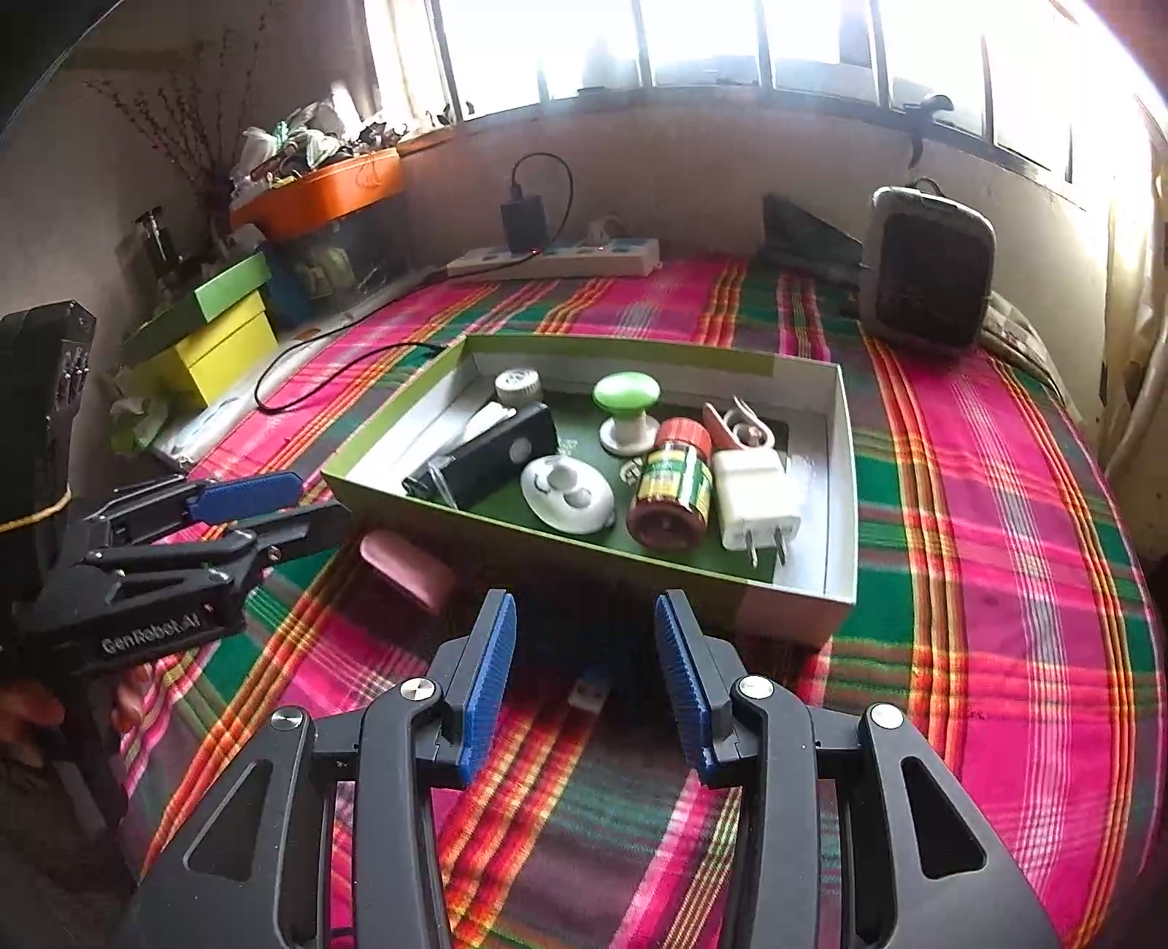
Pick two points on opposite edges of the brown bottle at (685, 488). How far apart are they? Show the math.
Real size ≈ 3.0 cm
Edges: (639, 474), (711, 497)
Size in pixels = √((711 - 639)² + (497 - 474)²) = 76 px
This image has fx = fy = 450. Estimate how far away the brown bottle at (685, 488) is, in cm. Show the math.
Depth = focal length · real size / size in pixels = 450 · 3.0 / 76 = 17.8 cm
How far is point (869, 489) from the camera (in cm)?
19.4
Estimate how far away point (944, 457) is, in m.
0.200
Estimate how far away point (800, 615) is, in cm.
13.3
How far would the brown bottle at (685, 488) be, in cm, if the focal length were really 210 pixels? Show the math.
Depth = focal length · real size / size in pixels = 210 · 3.0 / 76 = 8.3 cm
